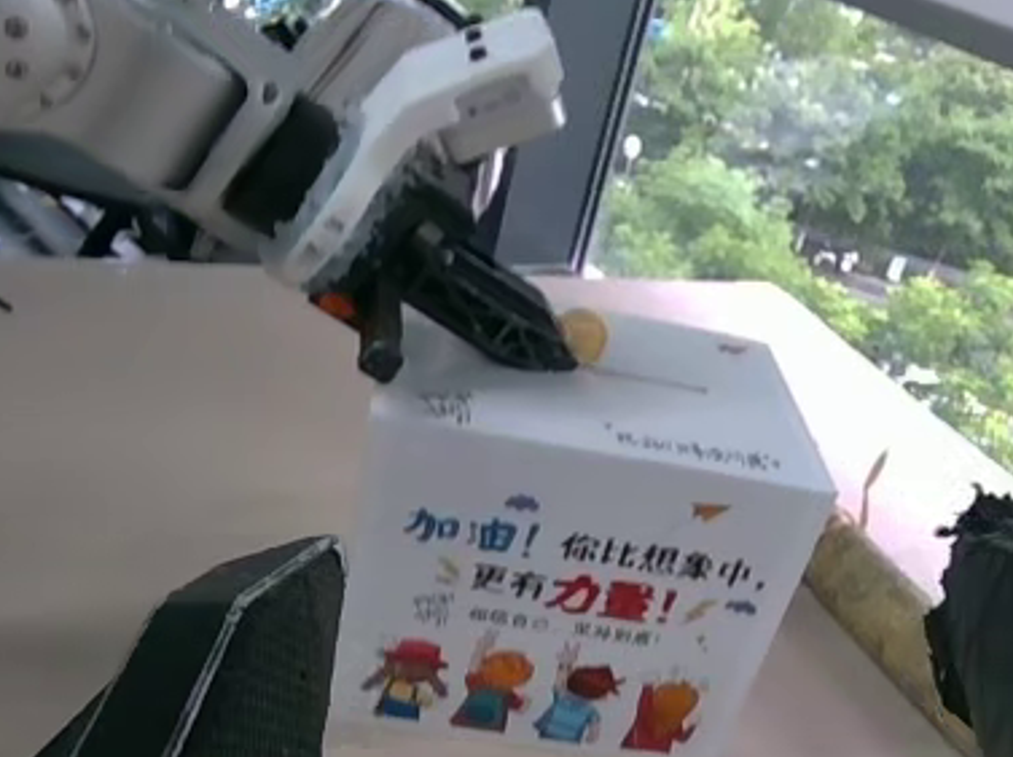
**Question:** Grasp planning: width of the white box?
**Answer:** About 6.5 in across.

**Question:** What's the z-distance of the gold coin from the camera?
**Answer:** Looks like 16.9 in.

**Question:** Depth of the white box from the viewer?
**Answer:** Roughly 15.4 in.

